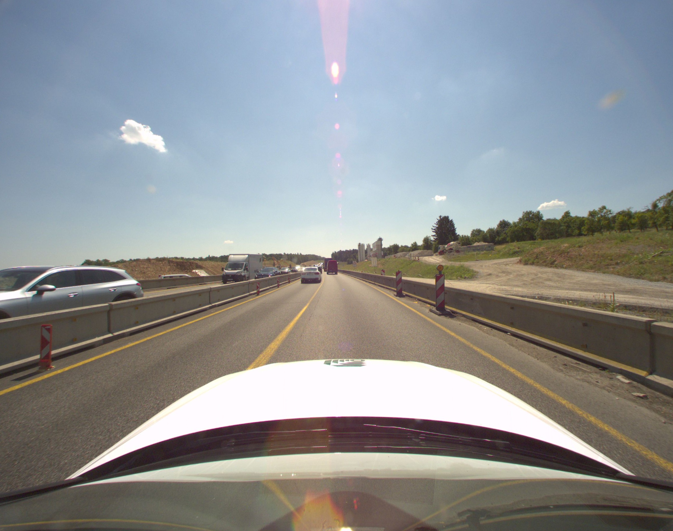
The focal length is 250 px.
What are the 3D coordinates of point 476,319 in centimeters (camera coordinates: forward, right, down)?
(665, 357, 145)

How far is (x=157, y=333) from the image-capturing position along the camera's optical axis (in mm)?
5886

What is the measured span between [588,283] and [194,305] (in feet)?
73.3

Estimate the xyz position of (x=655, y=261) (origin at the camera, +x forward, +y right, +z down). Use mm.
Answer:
(17463, 21829, -137)

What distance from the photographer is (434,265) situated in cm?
3857

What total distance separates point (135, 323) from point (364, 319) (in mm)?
5596

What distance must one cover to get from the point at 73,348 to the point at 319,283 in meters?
18.8

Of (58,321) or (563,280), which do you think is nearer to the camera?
(58,321)

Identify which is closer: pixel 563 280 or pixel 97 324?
pixel 97 324

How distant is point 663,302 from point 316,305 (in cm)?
1309

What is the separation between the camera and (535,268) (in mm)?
25607

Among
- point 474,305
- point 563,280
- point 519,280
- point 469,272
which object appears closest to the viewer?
point 474,305

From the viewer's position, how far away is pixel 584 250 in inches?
946

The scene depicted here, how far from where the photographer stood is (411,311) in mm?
8152

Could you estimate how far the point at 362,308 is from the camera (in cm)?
890

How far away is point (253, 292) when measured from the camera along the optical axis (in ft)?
45.4

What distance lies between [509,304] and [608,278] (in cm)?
1891

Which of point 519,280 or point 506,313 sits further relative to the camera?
point 519,280

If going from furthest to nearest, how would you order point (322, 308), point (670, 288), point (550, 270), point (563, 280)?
1. point (550, 270)
2. point (563, 280)
3. point (670, 288)
4. point (322, 308)

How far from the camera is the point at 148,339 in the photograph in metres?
5.48

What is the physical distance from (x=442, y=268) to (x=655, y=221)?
72981 mm

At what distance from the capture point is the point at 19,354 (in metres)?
3.86

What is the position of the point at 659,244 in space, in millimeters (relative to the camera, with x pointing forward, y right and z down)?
(20206, 25520, -1550)
